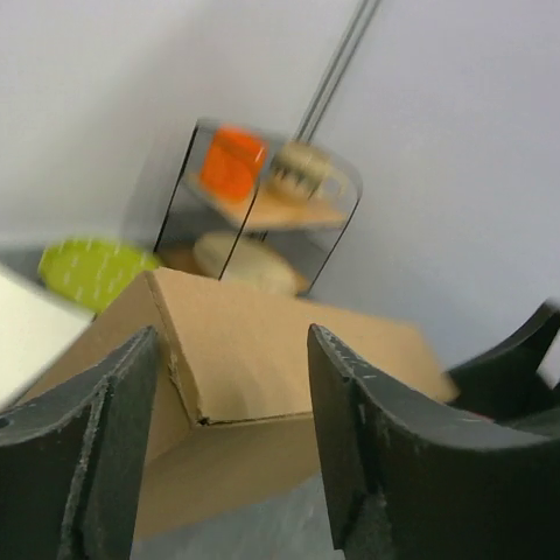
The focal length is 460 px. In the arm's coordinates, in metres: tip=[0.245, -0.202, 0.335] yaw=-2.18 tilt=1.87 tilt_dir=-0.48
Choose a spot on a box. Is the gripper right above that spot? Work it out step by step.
Box: at (230, 432)
Spot straight below the gripper: (221, 361)
Offset right in the picture ≈ 0.009 m
Offset up in the picture ≈ -0.015 m
Picture right, in the arm's axes = (cos(yaw), sin(yaw)) = (cos(-2.18), sin(-2.18)) = (-0.572, -0.820)
Picture up, in the arm's axes = (-sin(yaw), cos(yaw)) = (0.820, -0.572)
Move = offset right × picture right + offset up × picture up = 0.009 × (-0.572, -0.820) + (-0.015) × (0.820, -0.572) = (-0.017, 0.001) m
Target = tip + move = (0.245, -0.202) + (-0.017, 0.001) = (0.228, -0.201) m
Distance to move = √((-0.017)² + 0.001²) = 0.017 m
Lined up (within 0.02 m)? 0.017 < 0.02, so yes
